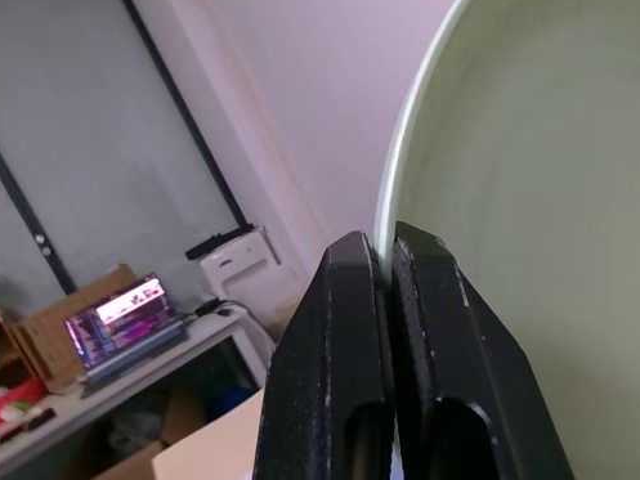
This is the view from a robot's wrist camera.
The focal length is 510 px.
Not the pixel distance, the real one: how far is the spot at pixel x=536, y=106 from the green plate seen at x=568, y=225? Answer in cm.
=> 3.1 cm.
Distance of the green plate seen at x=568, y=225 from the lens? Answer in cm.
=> 12.4 cm.
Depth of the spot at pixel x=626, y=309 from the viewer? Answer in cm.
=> 12.9 cm.
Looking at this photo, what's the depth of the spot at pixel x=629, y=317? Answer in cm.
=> 13.0 cm.
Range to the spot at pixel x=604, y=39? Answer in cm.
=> 13.1 cm.
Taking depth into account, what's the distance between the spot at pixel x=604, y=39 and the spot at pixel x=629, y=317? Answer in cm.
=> 7.4 cm.
